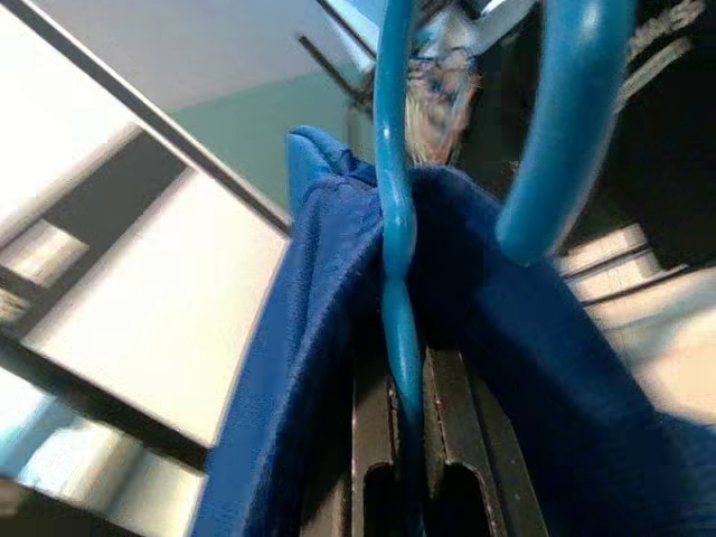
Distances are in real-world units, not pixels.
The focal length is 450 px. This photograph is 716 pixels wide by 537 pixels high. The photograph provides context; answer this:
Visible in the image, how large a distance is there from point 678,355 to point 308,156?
1.04 m

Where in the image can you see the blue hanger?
(394, 224)

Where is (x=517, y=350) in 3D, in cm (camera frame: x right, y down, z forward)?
(3.1, 1.8, 8.9)

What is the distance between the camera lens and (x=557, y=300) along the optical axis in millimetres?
87

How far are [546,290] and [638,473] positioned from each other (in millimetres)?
41

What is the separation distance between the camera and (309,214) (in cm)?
13.0

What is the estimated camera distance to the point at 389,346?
0.249ft

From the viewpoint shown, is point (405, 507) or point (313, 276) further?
point (313, 276)

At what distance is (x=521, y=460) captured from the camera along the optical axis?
2.63 inches

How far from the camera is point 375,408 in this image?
0.07 metres

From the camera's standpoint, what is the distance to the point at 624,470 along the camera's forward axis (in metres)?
0.09

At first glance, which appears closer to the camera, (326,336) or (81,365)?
(326,336)

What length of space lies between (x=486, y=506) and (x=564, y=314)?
0.04 m

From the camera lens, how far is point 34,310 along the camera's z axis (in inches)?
38.51

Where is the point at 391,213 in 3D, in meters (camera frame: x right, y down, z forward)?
(0.005, -0.009, 0.079)

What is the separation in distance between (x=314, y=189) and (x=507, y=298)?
0.231ft

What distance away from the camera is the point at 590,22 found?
0.06 metres

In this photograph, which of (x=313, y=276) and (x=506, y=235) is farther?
(x=313, y=276)
